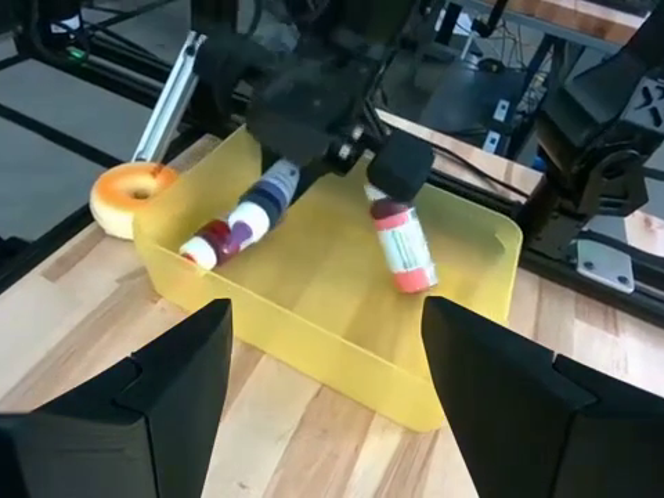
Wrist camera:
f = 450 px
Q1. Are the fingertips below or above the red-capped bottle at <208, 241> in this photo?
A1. In the photo, the fingertips are below the red-capped bottle at <208, 241>.

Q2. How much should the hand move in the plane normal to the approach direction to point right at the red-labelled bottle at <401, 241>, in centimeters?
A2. You'd move 7.1 centimeters right and 6.4 centimeters down.

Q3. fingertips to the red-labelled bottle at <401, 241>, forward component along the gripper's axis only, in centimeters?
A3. Around 23.3 centimeters to go.

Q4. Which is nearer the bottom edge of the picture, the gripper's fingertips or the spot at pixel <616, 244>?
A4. The gripper's fingertips are nearer the bottom of the picture than the spot at pixel <616, 244>.

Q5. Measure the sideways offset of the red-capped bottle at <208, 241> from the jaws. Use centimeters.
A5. Something like 7.8 centimeters left.

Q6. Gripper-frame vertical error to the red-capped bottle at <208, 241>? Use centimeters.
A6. Move the gripper 6.1 centimeters down.

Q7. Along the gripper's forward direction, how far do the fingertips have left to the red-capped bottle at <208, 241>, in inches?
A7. Looks like 8.8 inches.

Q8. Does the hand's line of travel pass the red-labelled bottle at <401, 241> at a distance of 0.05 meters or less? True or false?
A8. False.

